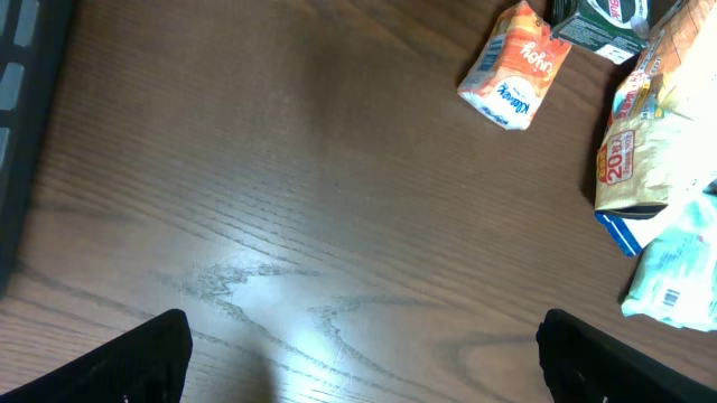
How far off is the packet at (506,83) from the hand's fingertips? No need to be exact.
21 centimetres

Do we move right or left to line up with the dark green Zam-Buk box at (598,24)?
right

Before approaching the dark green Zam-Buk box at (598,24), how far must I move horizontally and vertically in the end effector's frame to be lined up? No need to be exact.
16 centimetres to the right, 7 centimetres up

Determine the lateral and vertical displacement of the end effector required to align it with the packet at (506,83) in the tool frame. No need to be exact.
10 centimetres to the right, 4 centimetres up

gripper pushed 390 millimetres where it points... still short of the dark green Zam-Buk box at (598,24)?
no

